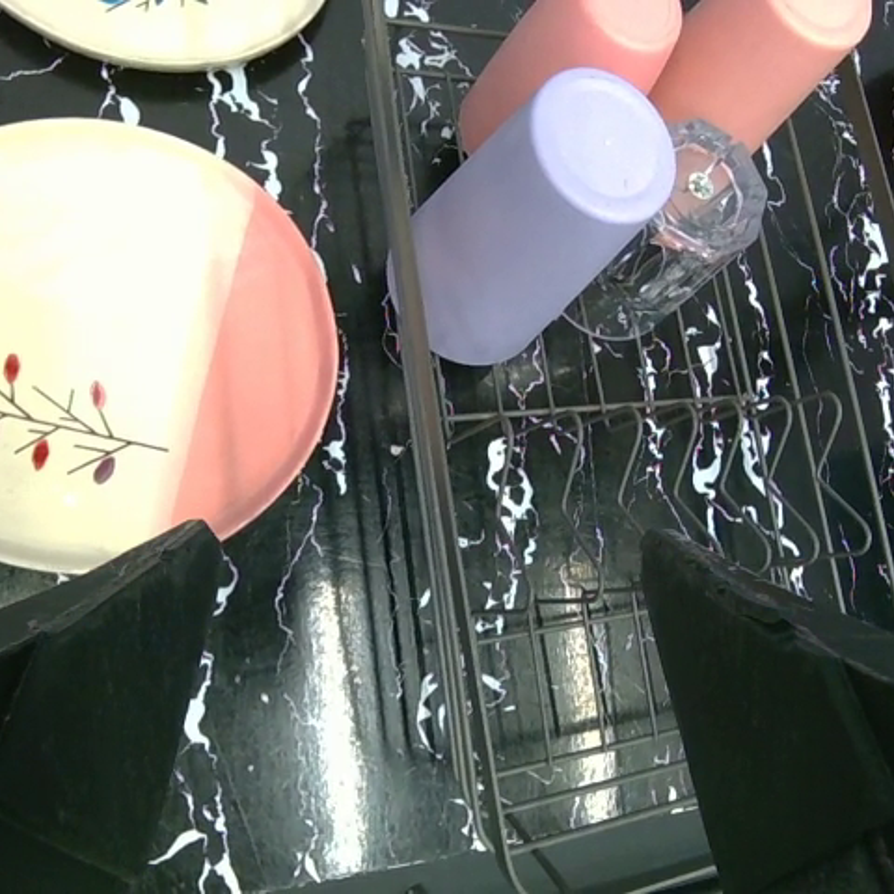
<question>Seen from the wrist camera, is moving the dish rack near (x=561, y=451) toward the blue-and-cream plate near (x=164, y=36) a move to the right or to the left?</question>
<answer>left</answer>
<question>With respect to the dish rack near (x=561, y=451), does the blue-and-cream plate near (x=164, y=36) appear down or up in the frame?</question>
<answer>up</answer>
